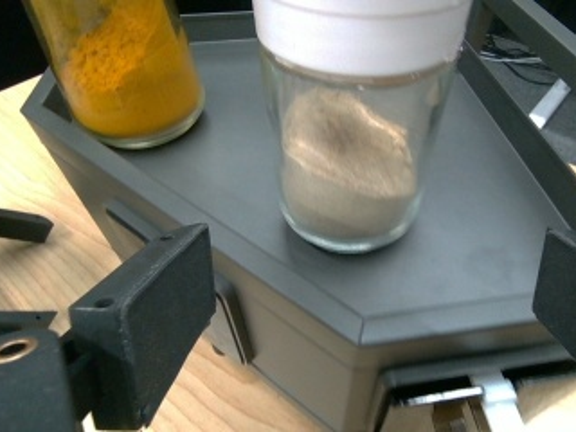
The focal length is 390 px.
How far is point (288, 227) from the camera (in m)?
0.190
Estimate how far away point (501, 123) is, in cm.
26.2
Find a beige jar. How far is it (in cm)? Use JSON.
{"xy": [355, 170], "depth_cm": 13.9}
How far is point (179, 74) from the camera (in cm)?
21.3
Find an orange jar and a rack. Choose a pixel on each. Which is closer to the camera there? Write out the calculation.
Orange jar: pixel (121, 72), depth ≈ 19.2 cm
Rack: pixel (515, 207), depth ≈ 21.2 cm
Compare the depths: 19.2 < 21.2
Closer to the camera: orange jar
